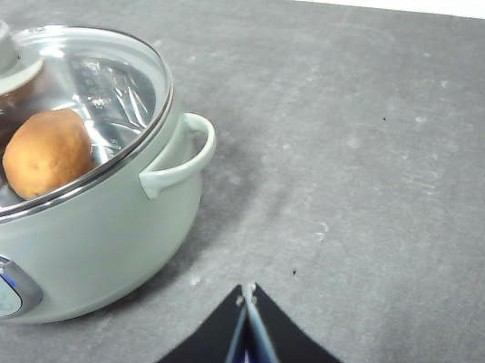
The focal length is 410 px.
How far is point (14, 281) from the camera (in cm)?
26.4
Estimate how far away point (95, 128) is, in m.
0.40
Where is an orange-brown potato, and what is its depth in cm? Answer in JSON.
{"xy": [48, 152], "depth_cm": 32.5}
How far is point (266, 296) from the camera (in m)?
0.13
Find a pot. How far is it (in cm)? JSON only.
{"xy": [69, 235], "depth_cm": 25.9}
